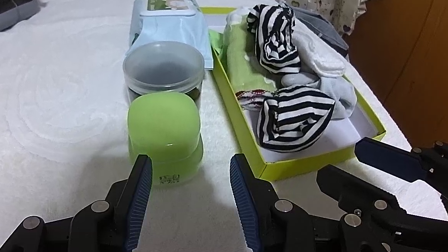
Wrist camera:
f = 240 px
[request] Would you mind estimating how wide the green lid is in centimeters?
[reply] approx. 4.6 centimeters
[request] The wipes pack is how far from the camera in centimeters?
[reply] approx. 24.5 centimeters
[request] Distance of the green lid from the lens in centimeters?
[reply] approx. 15.1 centimeters
